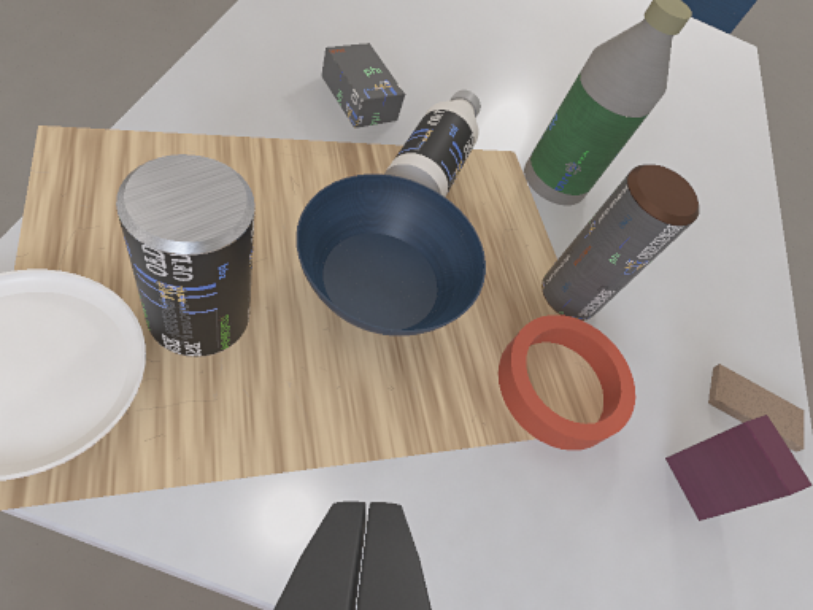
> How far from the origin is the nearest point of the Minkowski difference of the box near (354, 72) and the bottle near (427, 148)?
1 in.
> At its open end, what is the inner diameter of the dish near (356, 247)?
5 in.
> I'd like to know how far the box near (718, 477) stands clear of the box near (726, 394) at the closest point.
2 in.
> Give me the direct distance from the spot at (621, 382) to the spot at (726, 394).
4 in.
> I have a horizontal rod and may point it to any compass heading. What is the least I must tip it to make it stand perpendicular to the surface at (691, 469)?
0°.
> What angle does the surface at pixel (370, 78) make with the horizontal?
0°.
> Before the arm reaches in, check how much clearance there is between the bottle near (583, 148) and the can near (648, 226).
3 in.
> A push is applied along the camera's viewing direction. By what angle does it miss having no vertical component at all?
55°.
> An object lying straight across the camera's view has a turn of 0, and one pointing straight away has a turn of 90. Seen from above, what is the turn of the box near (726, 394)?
26°.
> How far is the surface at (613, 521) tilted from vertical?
90°.
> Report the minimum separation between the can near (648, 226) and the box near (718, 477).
5 in.
